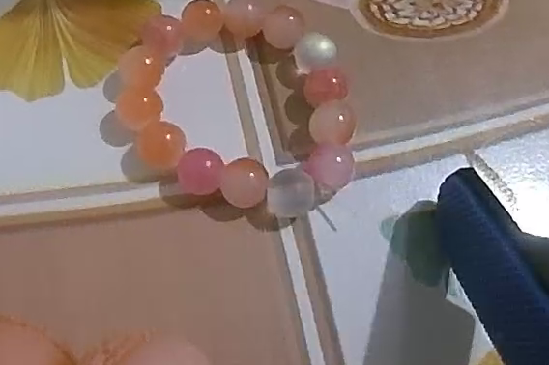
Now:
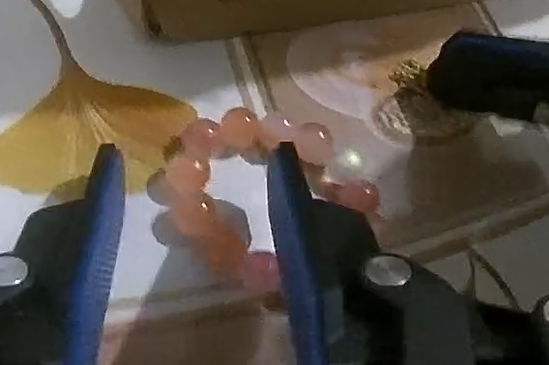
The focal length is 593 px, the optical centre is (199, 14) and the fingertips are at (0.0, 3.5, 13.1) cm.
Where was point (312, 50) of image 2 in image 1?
out of view
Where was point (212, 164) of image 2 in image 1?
[176, 59]
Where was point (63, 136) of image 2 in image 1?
[26, 38]
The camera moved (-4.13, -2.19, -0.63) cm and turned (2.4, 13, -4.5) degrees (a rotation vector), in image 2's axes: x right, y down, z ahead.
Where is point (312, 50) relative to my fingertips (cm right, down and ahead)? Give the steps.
Match in image 1: out of view, so can't triangulate
Estimated depth ≈ 16.8 cm
Right of the camera = (x − centre x) × depth / focal length = (312 − 199) × 16.8 / 593 = 3.2 cm
Down from the camera = (y − centre y) × depth / focal length = (50 − 14) × 16.8 / 593 = 1.0 cm
From the fingertips = (right, down, depth) − fingertips = (3.2, 1.0, 16.8) − (0.0, 3.5, 13.1) = (3.2, -2.5, 3.7) cm
Between the fingers? no
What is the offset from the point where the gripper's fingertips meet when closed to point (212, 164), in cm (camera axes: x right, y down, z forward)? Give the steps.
Match in image 1: (176, 59)
Lens distortion: small
With the camera's turn undone = (176, 59) rotated by (-2.4, -13, 4.5) degrees = (33, 79)
Shift in x = 33 − 212 = -179 px
Pixels from centre = 33 − 199 = -166 px
Depth = (focal length × move right − pixels from centre × move ahead) / shift = (593 × (-4.13) − (-166) × (-0.63)) / (-179) = (-2449.09 − 104.58) / (-179) = -2553.67 / (-179) = 14.3 cm
Right of the camera = (x − centre x) × depth / focal length = (212 − 199) × 14.3 / 593 = 0.3 cm
Down from the camera = (y − centre y) × depth / focal length = (164 − 14) × 14.3 / 593 = 3.6 cm
From the fingertips = (right, down, depth) − fingertips = (0.3, 3.6, 14.3) − (0.0, 3.5, 13.1) = (0.3, 0.1, 1.2) cm
Between the fingers? maybe
